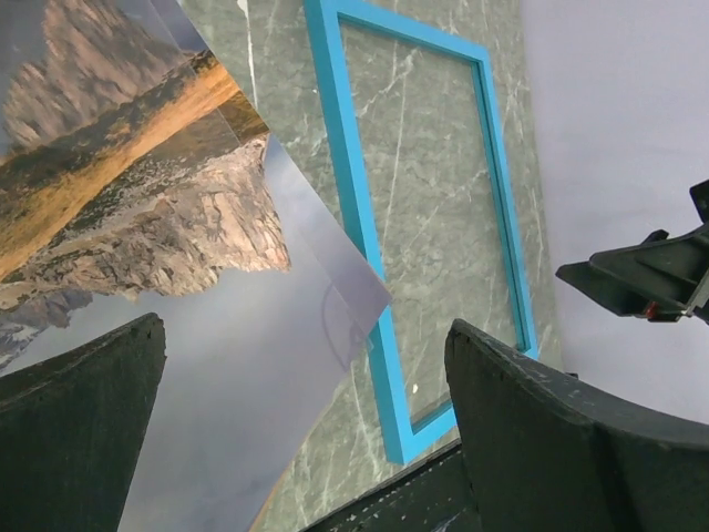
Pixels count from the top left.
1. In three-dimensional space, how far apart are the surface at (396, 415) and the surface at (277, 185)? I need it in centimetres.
23.1 cm
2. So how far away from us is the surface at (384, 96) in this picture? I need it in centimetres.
50.8 cm
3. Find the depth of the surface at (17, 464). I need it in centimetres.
7.4 cm
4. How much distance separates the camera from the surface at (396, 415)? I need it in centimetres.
43.7 cm
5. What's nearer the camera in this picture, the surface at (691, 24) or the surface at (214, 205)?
the surface at (214, 205)
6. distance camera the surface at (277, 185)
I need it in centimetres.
36.8 cm
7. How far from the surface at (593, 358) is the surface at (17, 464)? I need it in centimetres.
89.6 cm
